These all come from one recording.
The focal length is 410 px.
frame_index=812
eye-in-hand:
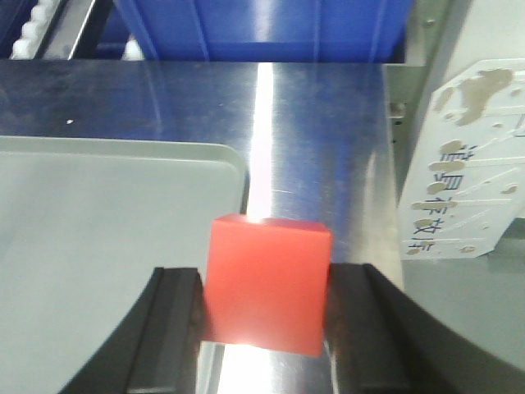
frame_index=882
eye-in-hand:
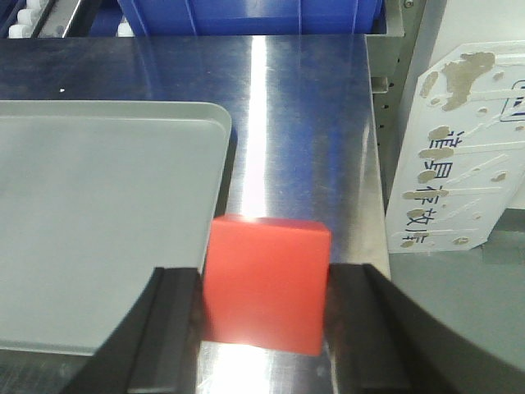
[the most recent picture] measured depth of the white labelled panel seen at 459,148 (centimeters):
85.0
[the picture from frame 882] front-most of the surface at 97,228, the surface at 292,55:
surface at 97,228
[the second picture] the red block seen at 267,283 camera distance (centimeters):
10.4
